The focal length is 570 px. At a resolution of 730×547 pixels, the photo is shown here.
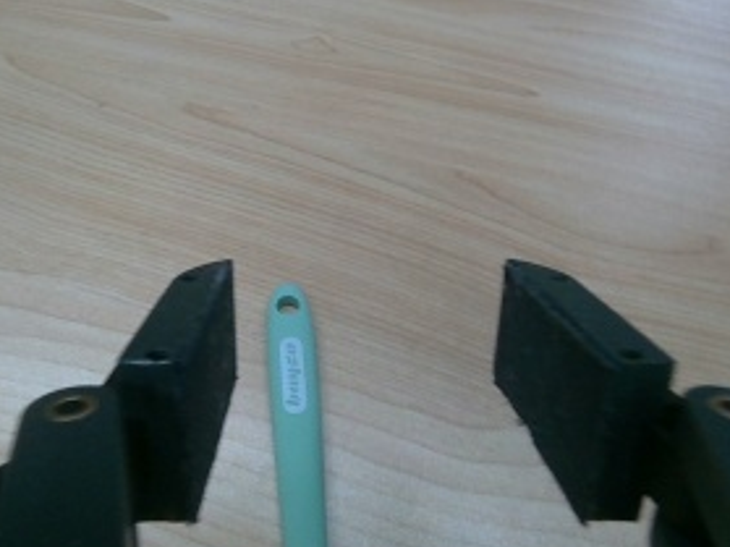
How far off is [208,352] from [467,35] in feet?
0.796

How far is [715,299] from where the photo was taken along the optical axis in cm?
20.8

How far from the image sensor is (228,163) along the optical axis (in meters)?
0.223

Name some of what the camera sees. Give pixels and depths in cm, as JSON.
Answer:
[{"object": "pale green utensil handle", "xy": [296, 412], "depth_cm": 16.6}]

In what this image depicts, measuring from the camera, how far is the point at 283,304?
18.9 centimetres

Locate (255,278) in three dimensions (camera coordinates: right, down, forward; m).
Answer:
(-0.039, 0.002, 0.196)

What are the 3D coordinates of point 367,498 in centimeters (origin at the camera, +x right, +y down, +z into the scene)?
(0.0, 6.4, 16.2)

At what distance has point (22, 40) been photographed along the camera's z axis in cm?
25.3

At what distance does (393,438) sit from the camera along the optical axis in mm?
172

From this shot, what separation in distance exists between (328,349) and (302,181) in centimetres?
7.1

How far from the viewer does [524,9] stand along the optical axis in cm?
29.0

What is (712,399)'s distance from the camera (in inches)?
2.83

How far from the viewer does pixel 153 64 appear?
250 mm

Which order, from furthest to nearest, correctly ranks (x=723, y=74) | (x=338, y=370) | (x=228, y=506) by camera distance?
(x=723, y=74), (x=338, y=370), (x=228, y=506)

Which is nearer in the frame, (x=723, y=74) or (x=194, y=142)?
(x=194, y=142)

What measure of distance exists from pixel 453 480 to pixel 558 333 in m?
0.097

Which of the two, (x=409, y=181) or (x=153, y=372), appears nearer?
(x=153, y=372)

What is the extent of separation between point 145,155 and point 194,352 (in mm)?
172
